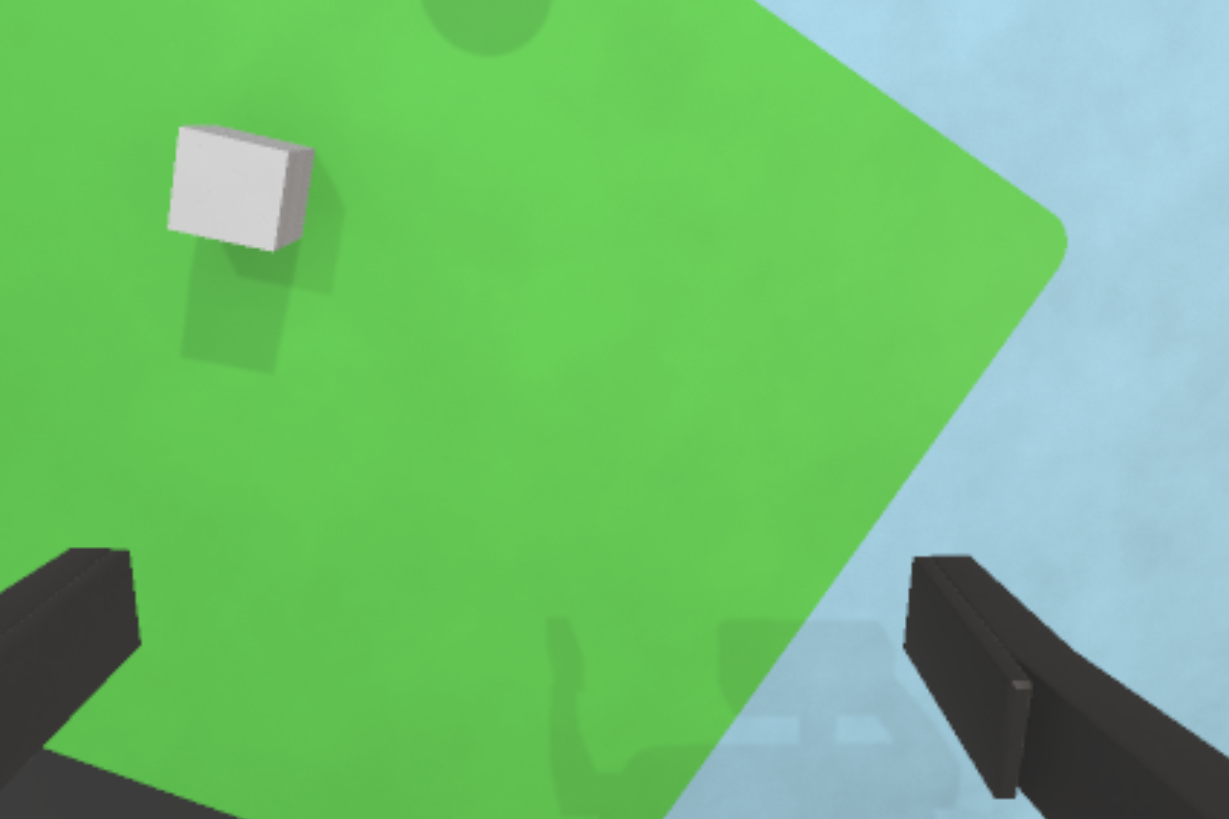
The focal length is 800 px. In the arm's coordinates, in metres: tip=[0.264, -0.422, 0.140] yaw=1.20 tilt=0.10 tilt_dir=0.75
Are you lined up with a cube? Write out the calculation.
Cube: at (240, 188)
Where the gripper would land: (530, 288)
Gap right in the image ≈ -0.092 m
Gap up in the image ≈ 0.040 m
Image right, in the arm's axes = (cos(yaw), sin(yaw)) = (cos(1.20), sin(1.20)) = (0.362, 0.932)
Image up, in the arm's axes = (-sin(yaw), cos(yaw)) = (-0.932, 0.362)
Move = gap right × image right + gap up × image up = -0.092 × (0.362, 0.932) + 0.040 × (-0.932, 0.362) = (-0.071, -0.071) m
Goal = tip + move = (0.264, -0.422) + (-0.071, -0.071) = (0.193, -0.493) m
Distance to move = √((-0.071)² + (-0.071)²) = 0.100 m
Lined up (within 0.02 m)? 0.100 ≥ 0.02, so no
